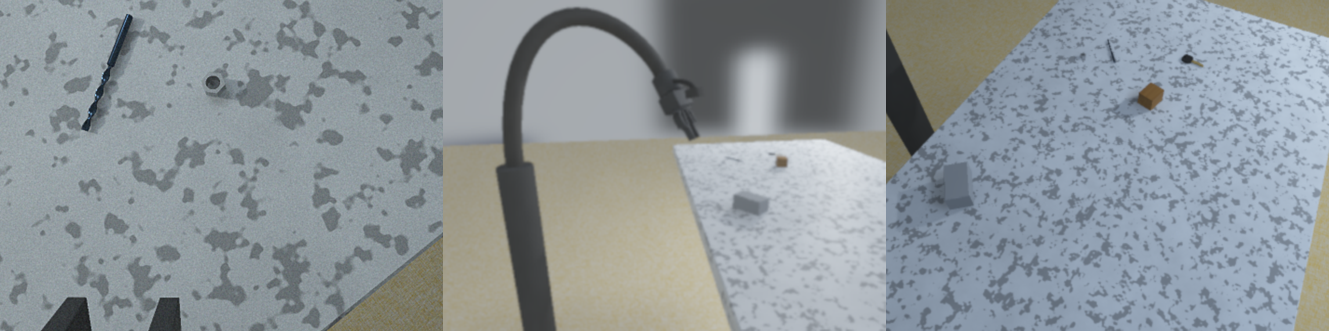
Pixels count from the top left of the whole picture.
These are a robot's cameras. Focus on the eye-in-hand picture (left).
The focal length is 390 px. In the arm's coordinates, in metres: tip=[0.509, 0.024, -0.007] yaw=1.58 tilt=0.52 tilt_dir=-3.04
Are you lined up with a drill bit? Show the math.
Drill bit: at (107, 72)
Spot straight below the gripper: (175, 298)
Error right in the image ≈ -0.036 m
Error up in the image ≈ 0.101 m
Image right, in the arm's axes = (cos(yaw), sin(yaw)) = (cos(1.58), sin(1.58)) = (-0.009, 1.000)
Image up, in the arm's axes = (-sin(yaw), cos(yaw)) = (-1.000, -0.009)
Move = error right * image right + error up * image up = -0.036 * (-0.009, 1.000) + 0.101 * (-1.000, -0.009) = (-0.101, -0.037) m
Target = tip + move = (0.509, 0.024) + (-0.101, -0.037) = (0.408, -0.013) m
Distance to move = sqrt((-0.101)^2 + (-0.037)^2) = 0.108 m
Lined up (within 0.02 m)? 0.108 >= 0.02, so no
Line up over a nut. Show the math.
Nut: at (210, 78)
Spot straight below the gripper: (175, 298)
Error right in the image ≈ 0.012 m
Error up in the image ≈ 0.098 m
Image right, in the arm's axes = (cos(yaw), sin(yaw)) = (cos(1.58), sin(1.58)) = (-0.009, 1.000)
Image up, in the arm's axes = (-sin(yaw), cos(yaw)) = (-1.000, -0.009)
Move = error right * image right + error up * image up = 0.012 * (-0.009, 1.000) + 0.098 * (-1.000, -0.009) = (-0.098, 0.011) m
Target = tip + move = (0.509, 0.024) + (-0.098, 0.011) = (0.411, 0.035) m
Distance to move = sqrt((-0.098)^2 + 0.011^2) = 0.099 m
Lined up already (within 0.02 m)? 0.099 >= 0.02, so no
